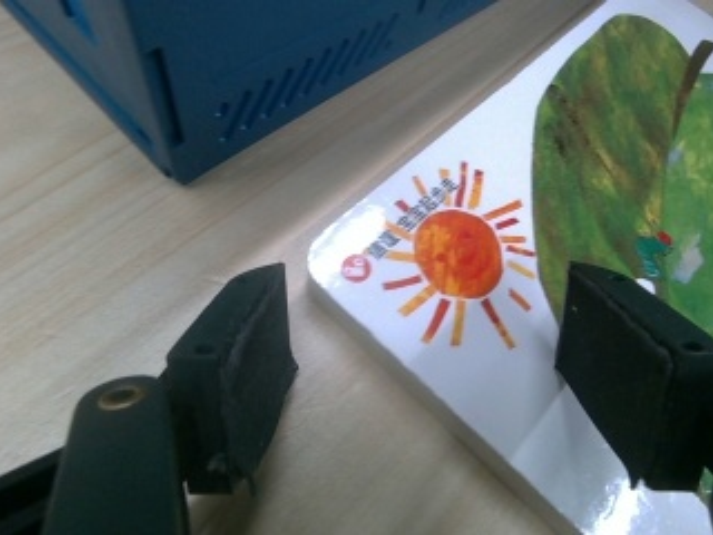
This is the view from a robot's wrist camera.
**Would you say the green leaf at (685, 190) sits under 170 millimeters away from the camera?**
Yes.

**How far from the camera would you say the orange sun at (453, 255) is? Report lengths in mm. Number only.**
115

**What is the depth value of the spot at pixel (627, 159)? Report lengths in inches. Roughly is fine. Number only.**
5

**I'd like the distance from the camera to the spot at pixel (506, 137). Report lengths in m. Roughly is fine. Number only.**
0.13

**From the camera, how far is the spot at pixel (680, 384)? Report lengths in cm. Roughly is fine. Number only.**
6

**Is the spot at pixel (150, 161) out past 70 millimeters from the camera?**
Yes.

